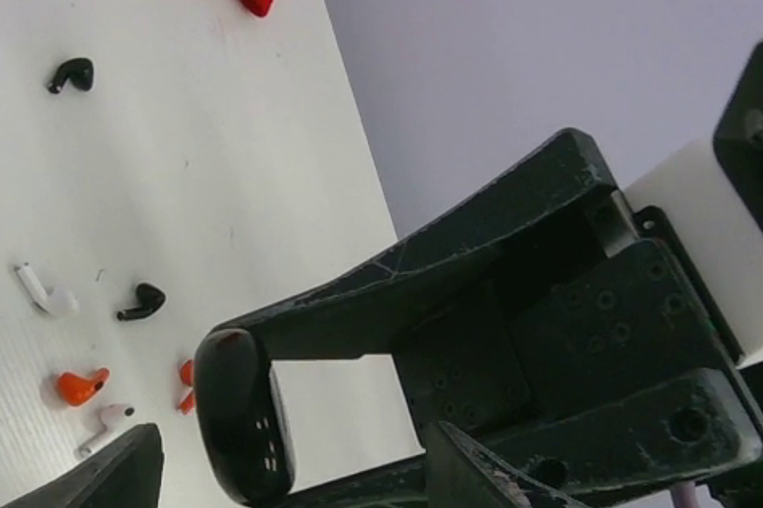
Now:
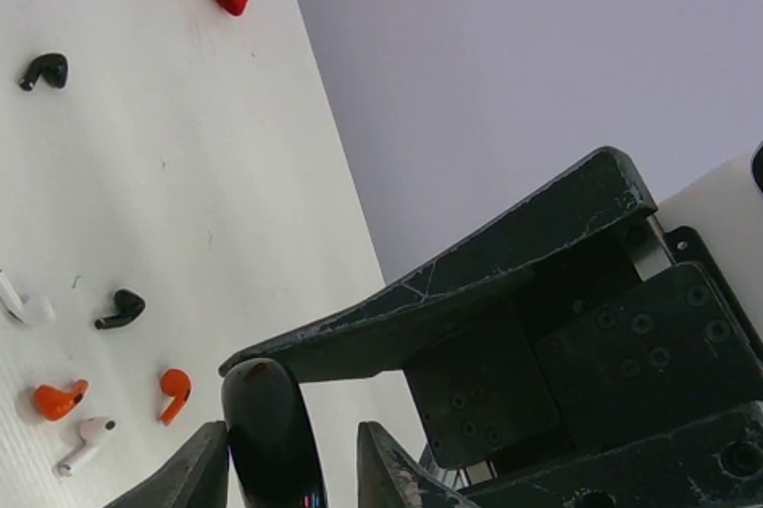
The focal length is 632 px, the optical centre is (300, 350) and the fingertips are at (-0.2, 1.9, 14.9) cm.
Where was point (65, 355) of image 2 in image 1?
[88, 345]
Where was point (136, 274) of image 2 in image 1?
[157, 269]
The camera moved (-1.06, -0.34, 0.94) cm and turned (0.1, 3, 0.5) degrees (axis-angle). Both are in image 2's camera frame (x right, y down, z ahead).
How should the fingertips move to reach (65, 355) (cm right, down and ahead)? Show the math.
In image 1: (88, 345)
Lens distortion: small
Without the rotation = (88, 345) rotated by (-0.1, -3, -0.5) degrees = (50, 348)
Disparity in x = 50 - 65 = -15 px
Pixels from centre = 50 - 300 = -250 px
Depth = (focal length * move right - pixels from centre * move ahead) / disparity = (632 * (-1.06) - (-250) * 0.94) / (-15) = (-669.92 - (-235)) / (-15) = -434.92 / (-15) = 29.0 cm
Right of the camera = (x - centre x) * depth / focal length = (65 - 300) * 29.0 / 632 = -10.8 cm
Down from the camera = (y - centre y) * depth / focal length = (355 - 350) * 29.0 / 632 = 0.2 cm
Offset = (right, down, depth) - fingertips = (-10.8, 0.2, 29.0) - (-0.2, 1.9, 14.9) = (-10.6, -1.7, 14.1) cm
If I closed now, would that point be between the fingertips? no
